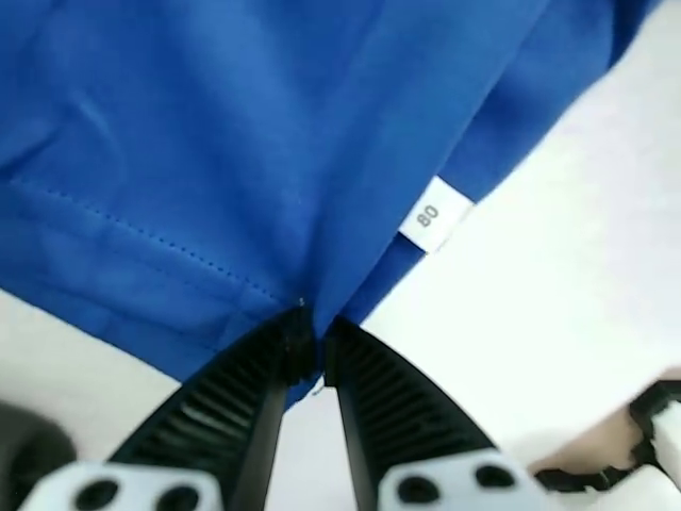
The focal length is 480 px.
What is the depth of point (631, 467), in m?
0.194
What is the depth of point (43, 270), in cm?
11.9
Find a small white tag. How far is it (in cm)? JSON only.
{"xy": [441, 208], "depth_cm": 12.1}
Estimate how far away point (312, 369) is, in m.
0.125
